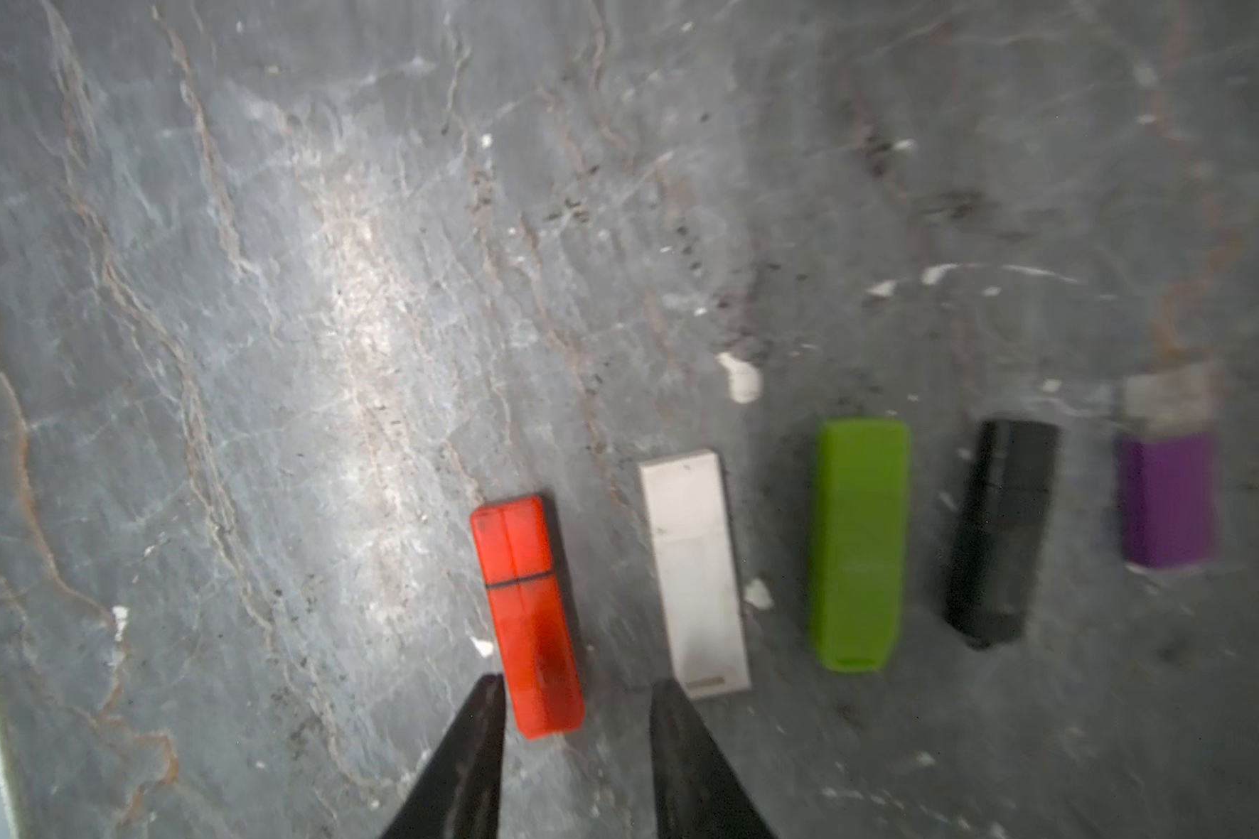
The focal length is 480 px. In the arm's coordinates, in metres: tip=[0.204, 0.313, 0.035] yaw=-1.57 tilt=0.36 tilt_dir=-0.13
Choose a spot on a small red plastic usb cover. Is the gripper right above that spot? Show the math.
Small red plastic usb cover: pixel (542, 685)
Going straight down, the gripper lands at: (586, 625)
Error right in the picture ≈ -0.011 m
Error up in the picture ≈ -0.009 m
Picture right, in the arm's axes = (cos(yaw), sin(yaw)) = (cos(-1.57), sin(-1.57)) = (0.001, -1.000)
Picture up, in the arm's axes = (-sin(yaw), cos(yaw)) = (1.000, 0.001)
Move = error right × picture right + error up × picture up = -0.011 × (0.001, -1.000) + (-0.009) × (1.000, 0.001) = (-0.009, 0.011) m
New position = tip + move = (0.204, 0.313) + (-0.009, 0.011) = (0.195, 0.324) m
Distance to move = √((-0.009)² + 0.011²) = 0.014 m
Lined up (within 0.02 m)? 0.014 < 0.02, so yes
